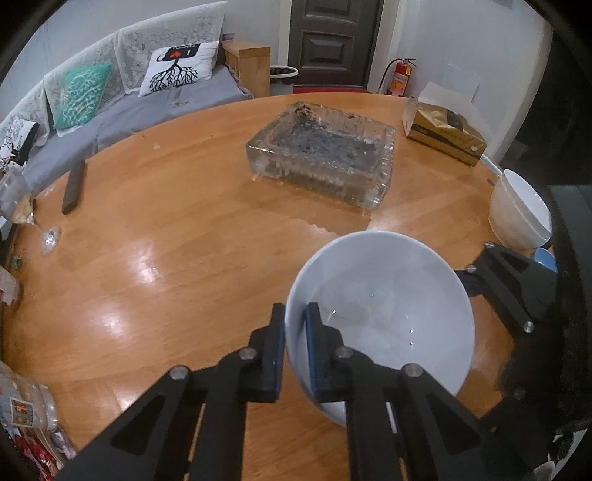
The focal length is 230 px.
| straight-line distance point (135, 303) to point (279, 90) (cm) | 128.1 |
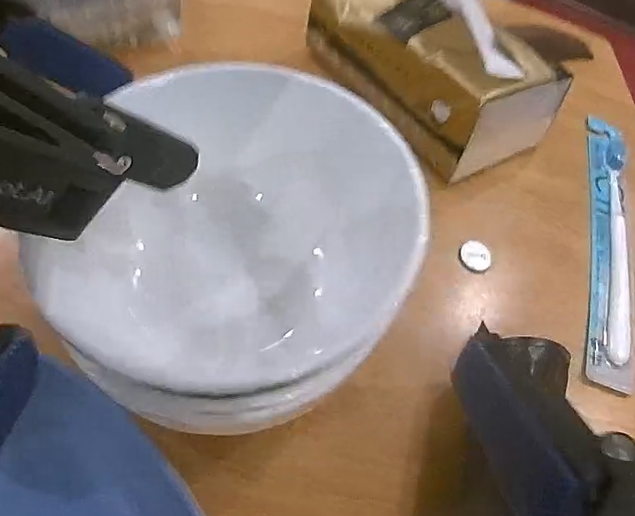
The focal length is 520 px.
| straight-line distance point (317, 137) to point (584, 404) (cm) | 18.2 |
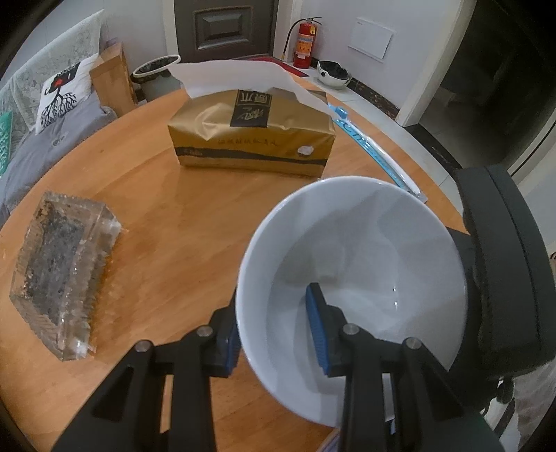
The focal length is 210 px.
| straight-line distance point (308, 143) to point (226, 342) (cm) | 16.9 |
